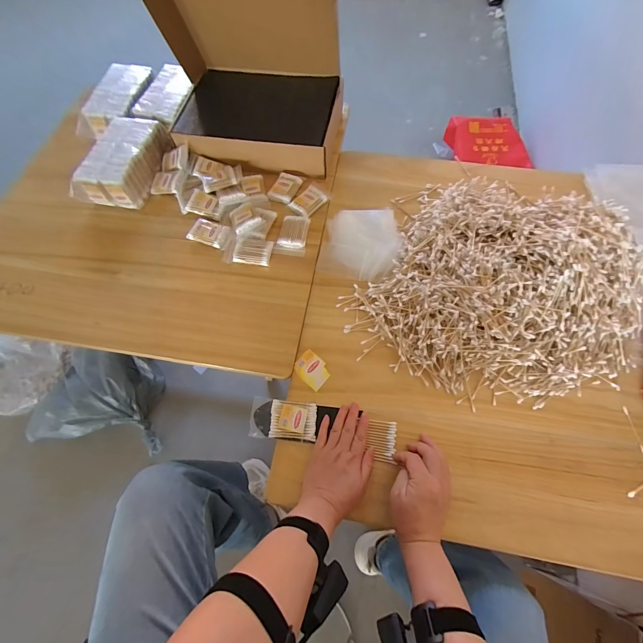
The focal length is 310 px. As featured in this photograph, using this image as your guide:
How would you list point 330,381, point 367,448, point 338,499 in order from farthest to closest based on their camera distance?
point 330,381, point 367,448, point 338,499

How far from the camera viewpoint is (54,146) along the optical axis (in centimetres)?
95.3

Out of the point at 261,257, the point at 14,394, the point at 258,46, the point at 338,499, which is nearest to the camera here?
the point at 338,499

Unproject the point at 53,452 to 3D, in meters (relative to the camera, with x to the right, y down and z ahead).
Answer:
(-0.853, 0.417, 1.000)

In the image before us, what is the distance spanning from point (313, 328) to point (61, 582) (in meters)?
1.316

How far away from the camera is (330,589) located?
35.2 centimetres

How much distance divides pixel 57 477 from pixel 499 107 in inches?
89.27

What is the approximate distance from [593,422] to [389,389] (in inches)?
12.77

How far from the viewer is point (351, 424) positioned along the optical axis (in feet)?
1.641

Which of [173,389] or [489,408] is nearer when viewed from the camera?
[489,408]

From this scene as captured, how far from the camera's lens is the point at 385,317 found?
0.572m

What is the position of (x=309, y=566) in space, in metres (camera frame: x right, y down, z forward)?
(-0.013, 0.261, 0.332)

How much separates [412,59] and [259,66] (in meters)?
1.307

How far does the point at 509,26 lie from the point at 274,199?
1.951 metres

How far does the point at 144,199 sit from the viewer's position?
2.355ft

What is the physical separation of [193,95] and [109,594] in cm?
94.9

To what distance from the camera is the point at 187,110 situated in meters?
0.723

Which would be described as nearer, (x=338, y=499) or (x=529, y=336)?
(x=338, y=499)

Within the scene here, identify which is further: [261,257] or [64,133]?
[64,133]

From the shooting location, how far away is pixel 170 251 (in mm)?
661

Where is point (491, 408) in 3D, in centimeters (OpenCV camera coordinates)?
(28.0, 14.4, 51.4)

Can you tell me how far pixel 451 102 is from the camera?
1462mm

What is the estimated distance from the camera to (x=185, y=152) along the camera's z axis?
2.314 ft
